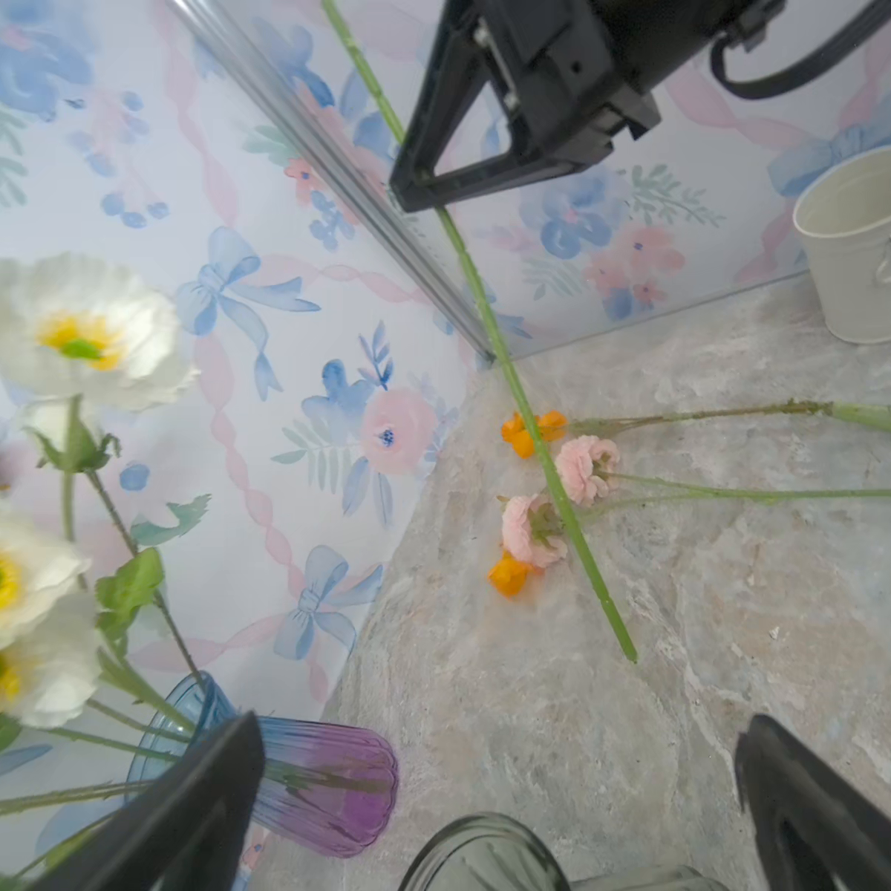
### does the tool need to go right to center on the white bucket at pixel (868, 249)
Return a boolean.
true

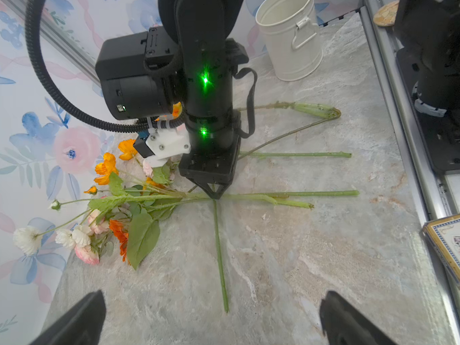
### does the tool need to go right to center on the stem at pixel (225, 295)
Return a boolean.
true

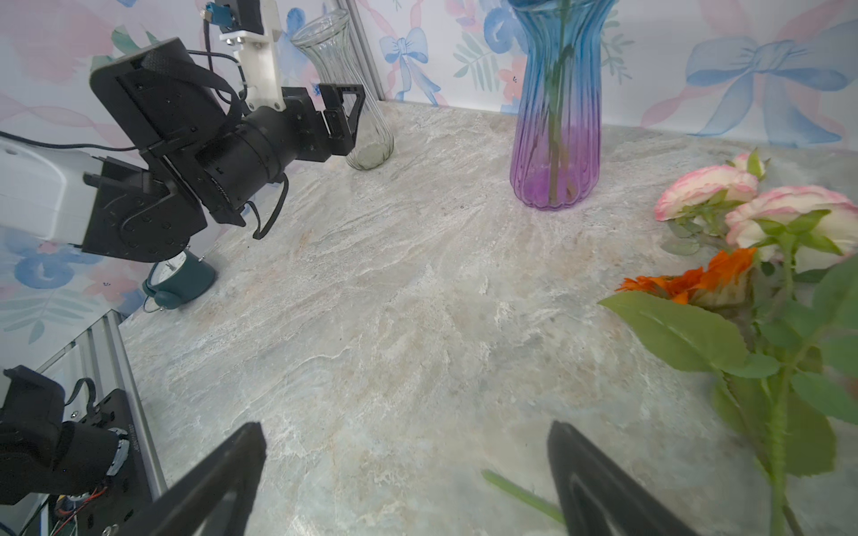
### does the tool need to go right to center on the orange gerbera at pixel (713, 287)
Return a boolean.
true

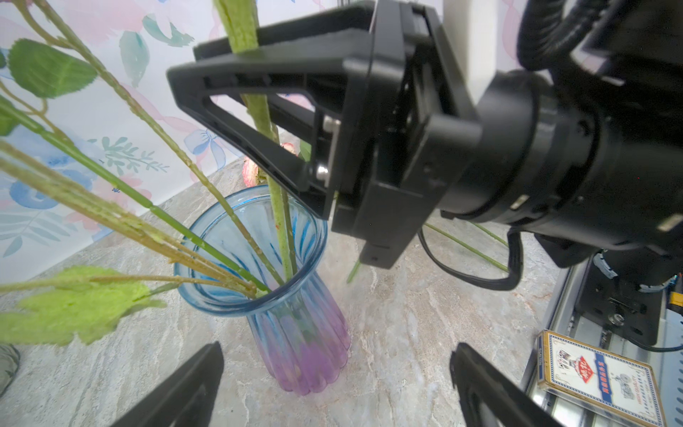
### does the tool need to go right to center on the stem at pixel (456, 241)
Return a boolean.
true

